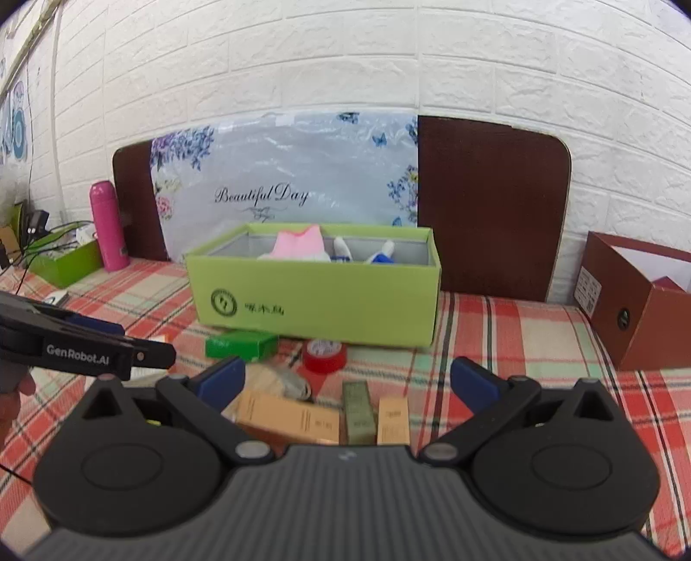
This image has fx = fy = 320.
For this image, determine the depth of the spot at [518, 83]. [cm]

32.4 cm

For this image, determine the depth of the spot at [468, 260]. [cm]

42.9 cm

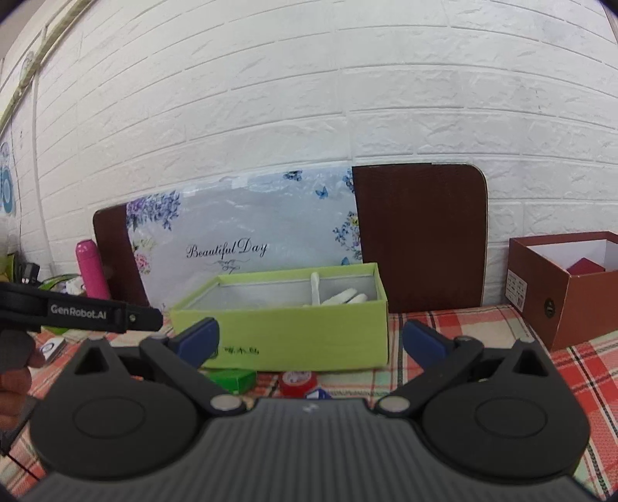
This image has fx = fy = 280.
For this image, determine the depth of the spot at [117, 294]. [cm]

62.4 cm

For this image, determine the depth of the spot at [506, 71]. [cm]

33.0 cm

